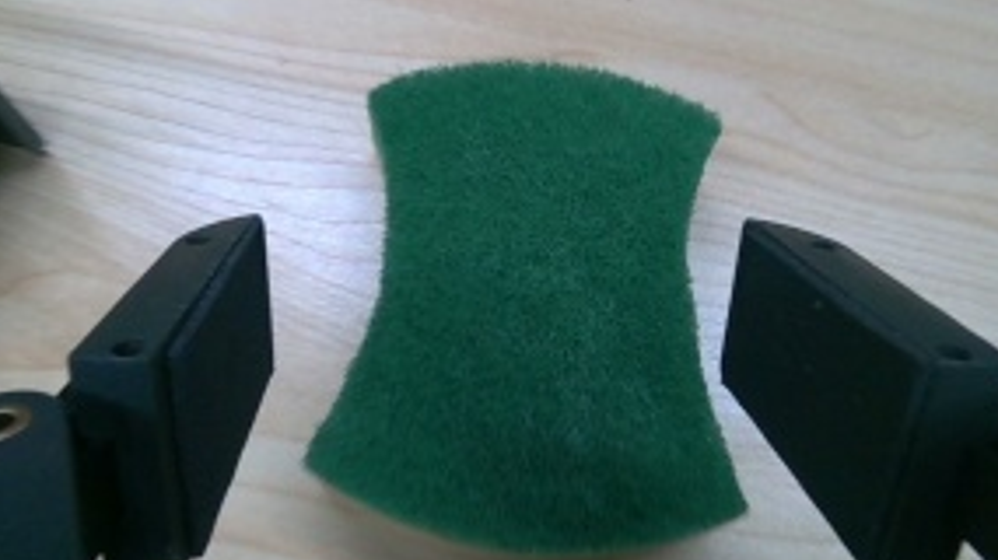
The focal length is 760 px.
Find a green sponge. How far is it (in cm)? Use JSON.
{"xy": [516, 428], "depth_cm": 13.4}
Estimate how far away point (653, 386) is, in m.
0.14
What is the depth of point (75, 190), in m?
0.19
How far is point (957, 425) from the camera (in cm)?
7.0
